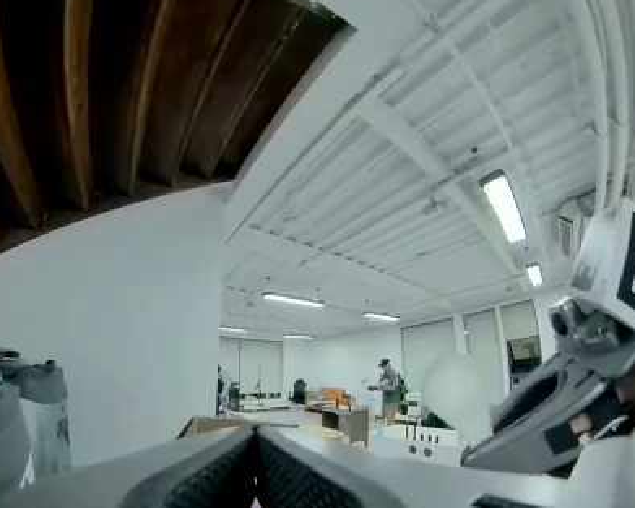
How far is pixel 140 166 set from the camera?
1.183 meters

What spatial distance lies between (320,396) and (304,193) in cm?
441.9

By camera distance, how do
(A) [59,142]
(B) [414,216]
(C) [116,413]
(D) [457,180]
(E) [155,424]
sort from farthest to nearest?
(B) [414,216] → (D) [457,180] → (E) [155,424] → (C) [116,413] → (A) [59,142]

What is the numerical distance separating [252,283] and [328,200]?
6.786 ft

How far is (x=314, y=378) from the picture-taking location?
5.061m

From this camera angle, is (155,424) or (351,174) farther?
(351,174)

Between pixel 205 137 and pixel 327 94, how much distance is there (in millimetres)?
690

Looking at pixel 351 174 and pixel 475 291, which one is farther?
pixel 475 291

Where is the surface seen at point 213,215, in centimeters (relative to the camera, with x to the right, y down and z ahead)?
(-71.5, -29.8, 164.7)

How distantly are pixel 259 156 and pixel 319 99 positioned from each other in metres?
0.483

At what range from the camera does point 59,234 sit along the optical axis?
0.858 meters

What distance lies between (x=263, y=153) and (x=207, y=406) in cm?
159.8

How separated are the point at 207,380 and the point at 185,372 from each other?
15.5 cm

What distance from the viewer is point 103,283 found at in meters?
0.973

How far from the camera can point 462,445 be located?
6.500 feet

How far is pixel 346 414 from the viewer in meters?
3.548

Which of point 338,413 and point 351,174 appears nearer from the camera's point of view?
point 351,174

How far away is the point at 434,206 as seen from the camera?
72.56 inches

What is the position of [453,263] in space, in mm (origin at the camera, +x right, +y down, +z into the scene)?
(1966, 82, 3533)

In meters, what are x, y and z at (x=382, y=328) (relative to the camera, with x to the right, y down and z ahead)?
(1.420, 1.532, 5.147)

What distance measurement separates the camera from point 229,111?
3.871 ft

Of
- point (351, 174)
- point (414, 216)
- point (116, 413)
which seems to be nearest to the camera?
point (116, 413)

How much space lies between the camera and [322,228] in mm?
2673
